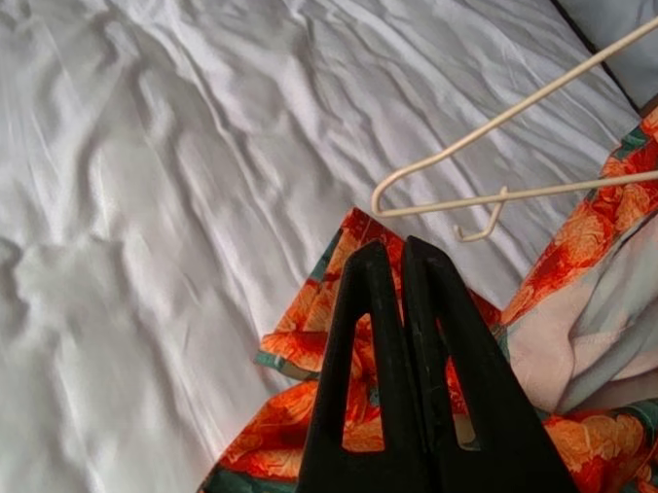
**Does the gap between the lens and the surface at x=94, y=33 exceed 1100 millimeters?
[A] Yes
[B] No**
B

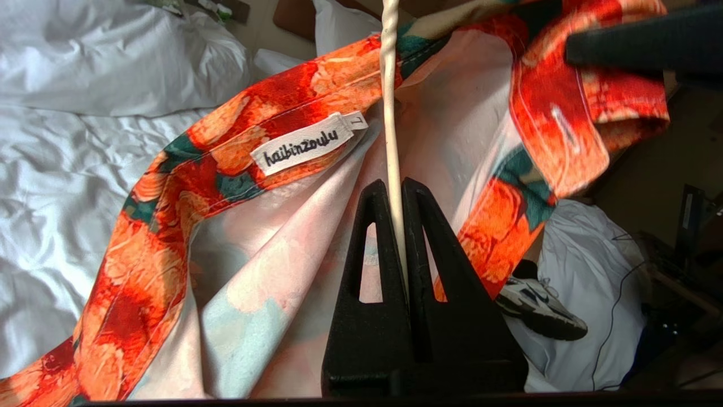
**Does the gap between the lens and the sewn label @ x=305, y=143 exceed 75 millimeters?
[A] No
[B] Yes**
B

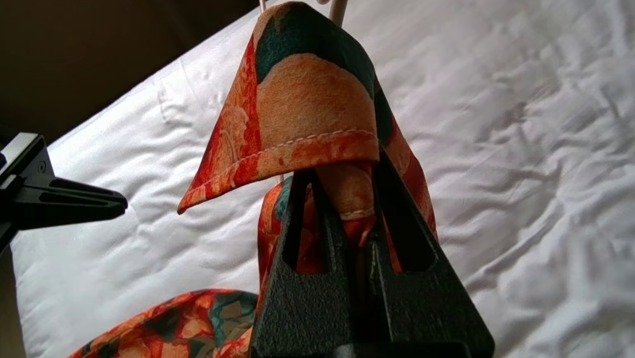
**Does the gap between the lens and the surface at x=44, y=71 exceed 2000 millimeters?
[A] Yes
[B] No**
B

